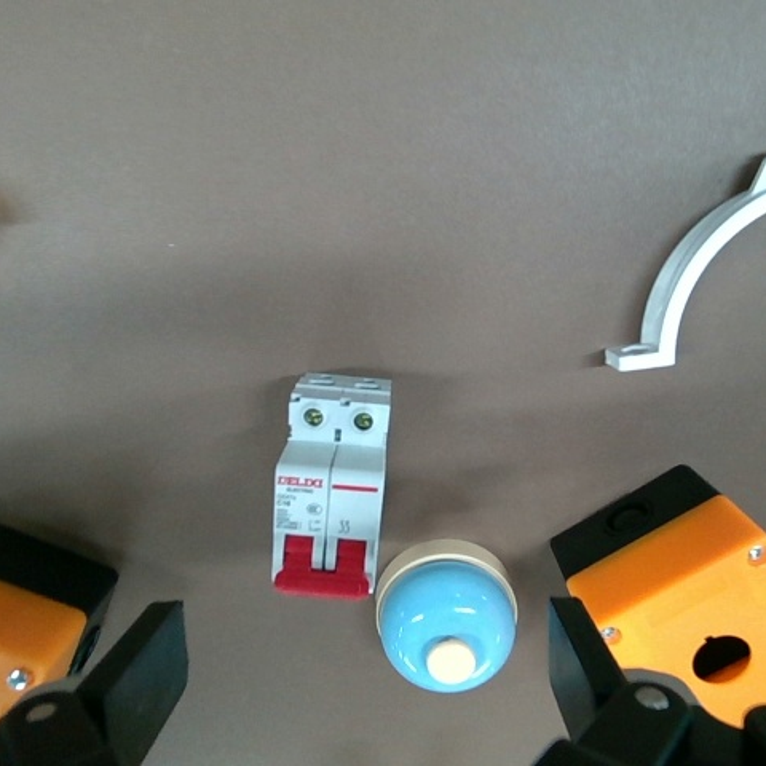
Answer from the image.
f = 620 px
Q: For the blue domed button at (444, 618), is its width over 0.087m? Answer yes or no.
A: no
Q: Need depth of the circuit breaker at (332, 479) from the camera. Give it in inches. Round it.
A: That's 8in.
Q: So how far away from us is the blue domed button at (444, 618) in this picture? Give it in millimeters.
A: 248mm.
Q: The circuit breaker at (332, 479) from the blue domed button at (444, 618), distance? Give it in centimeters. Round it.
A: 9cm or so.
